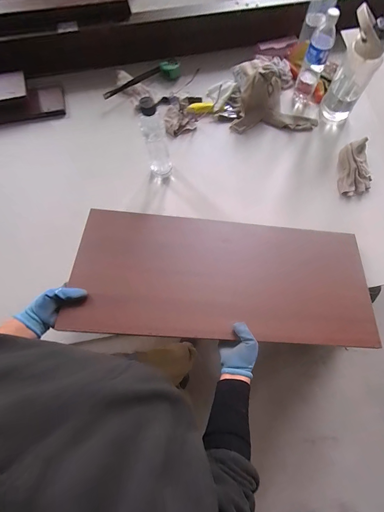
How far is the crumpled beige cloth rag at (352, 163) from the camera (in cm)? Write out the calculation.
Edges: (353, 141), (358, 195)
Actual span ≈ 17.8 cm
Apparent span = √((358 - 353)² + (195 - 141)²) = 54 px
Focal length ≈ 230 px
Distance = focal length · actual span / apparent span = 230 · 17.8 / 54 = 75.8 cm
